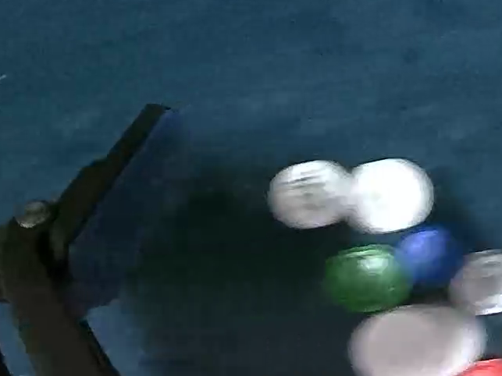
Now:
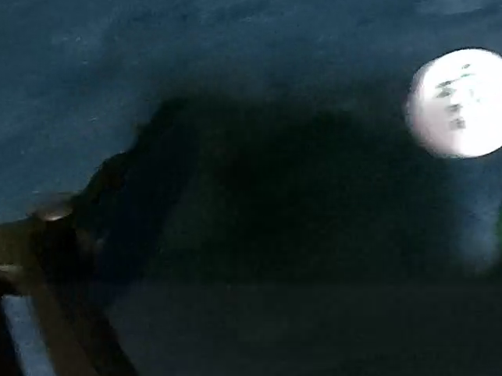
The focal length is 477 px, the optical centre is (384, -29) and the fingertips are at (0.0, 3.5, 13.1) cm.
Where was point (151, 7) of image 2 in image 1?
[126, 106]
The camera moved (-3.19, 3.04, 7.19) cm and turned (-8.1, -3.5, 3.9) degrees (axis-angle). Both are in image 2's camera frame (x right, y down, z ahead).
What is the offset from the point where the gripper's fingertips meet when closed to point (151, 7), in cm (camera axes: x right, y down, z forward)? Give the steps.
Same point in image 1: (126, 106)
Lens distortion: too large to triangulate
Estimated depth ≈ 13.7 cm
Right of the camera ≈ -7.3 cm
Down from the camera ≈ 1.1 cm
Offset = (right, down, depth) - fingertips = (-7.3, 1.1, 13.7) - (0.0, 3.5, 13.1) = (-7.3, -2.4, 0.6) cm
If I closed now, would that point be between the fingertips? no
